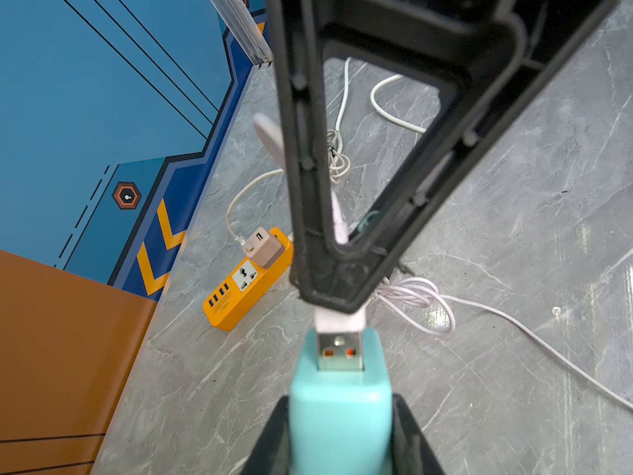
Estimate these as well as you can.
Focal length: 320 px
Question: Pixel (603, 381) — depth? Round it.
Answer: From where the picture was taken, pixel (603, 381) is about 0.28 m away.

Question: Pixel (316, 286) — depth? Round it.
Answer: From where the picture was taken, pixel (316, 286) is about 0.08 m away.

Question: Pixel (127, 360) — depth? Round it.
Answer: From where the picture was taken, pixel (127, 360) is about 0.57 m away.

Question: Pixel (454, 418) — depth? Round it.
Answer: From where the picture was taken, pixel (454, 418) is about 0.32 m away.

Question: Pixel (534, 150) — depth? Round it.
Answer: From where the picture was taken, pixel (534, 150) is about 0.39 m away.

